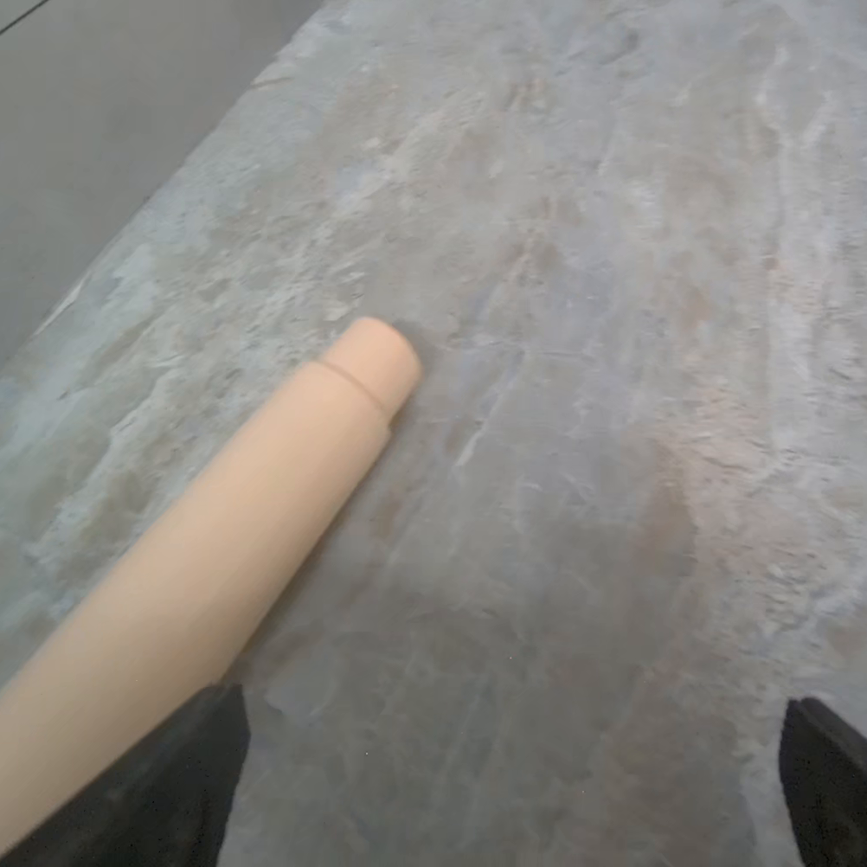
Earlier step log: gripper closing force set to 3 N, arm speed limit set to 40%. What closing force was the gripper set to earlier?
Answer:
The gripper closing force was set to 3 N.
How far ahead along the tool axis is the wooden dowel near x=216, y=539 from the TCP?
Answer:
4.3 centimetres
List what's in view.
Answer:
Tan rod with a stepped end, mottled grey stone-look surface, dark gripper fingers, plain grey area at top left
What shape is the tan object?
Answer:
Long cylinder with a narrower end
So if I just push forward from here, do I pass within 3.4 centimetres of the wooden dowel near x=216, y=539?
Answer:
no
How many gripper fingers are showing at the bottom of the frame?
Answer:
Two
